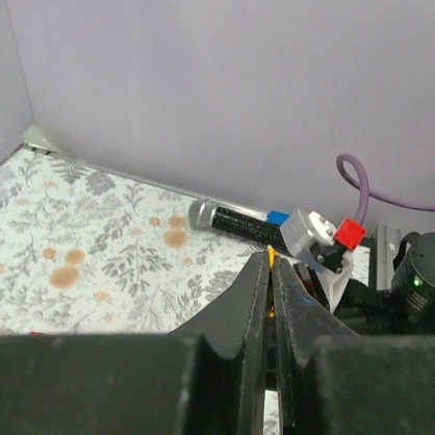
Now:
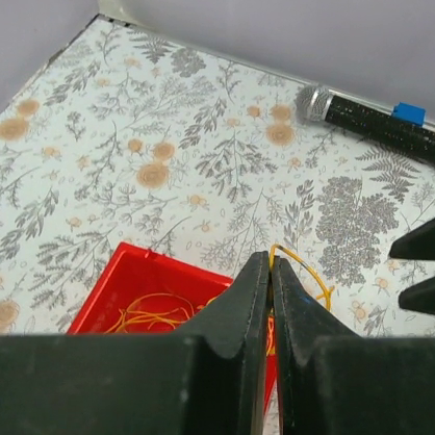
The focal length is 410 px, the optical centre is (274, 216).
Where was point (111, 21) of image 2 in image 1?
[34, 150]
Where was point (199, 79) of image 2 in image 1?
[109, 196]
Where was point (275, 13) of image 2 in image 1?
[171, 145]
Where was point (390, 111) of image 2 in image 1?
[264, 218]
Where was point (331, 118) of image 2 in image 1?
[217, 224]
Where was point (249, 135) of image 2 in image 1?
[149, 241]
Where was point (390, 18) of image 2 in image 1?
[257, 150]
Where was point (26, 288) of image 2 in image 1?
out of view
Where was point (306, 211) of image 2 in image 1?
[195, 300]
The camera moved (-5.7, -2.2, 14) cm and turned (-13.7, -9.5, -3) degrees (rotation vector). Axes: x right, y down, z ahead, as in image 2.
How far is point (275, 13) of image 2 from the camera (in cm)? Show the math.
Same point in image 1: (171, 145)
Lens distortion: small
Without the rotation = (171, 145) rotated by (13.7, 9.5, 3) degrees = (243, 37)
Shift in x = 243 - 275 = -32 px
Pixels from centre = 243 - 274 = -31 px
Depth = (focal length * move right - pixels from centre * move ahead) / shift = (410 * (-5.7) - (-31) * 14) / (-32) = (-2337 - (-434)) / (-32) = -1903 / (-32) = 59.5 cm
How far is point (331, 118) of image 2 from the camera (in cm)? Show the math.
Same point in image 1: (217, 224)
Lens distortion: small
Without the rotation = (217, 224) rotated by (13.7, 9.5, 3) degrees = (287, 123)
Shift in x = 287 - 331 = -44 px
Pixels from centre = 287 - 274 = 13 px
Depth = (focal length * move right - pixels from centre * move ahead) / shift = (410 * (-5.7) - 13 * 14) / (-44) = (-2337 - 182) / (-44) = -2519 / (-44) = 57.2 cm
